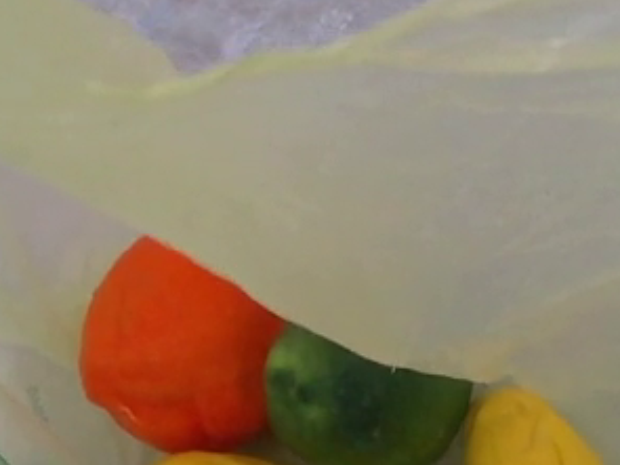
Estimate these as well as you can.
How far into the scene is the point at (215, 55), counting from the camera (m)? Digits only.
0.397
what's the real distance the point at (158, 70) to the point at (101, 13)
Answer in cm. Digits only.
5.2
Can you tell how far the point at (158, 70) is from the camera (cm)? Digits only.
39.9
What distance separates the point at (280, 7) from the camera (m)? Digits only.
0.403
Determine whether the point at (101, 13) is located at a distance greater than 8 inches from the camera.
Yes.
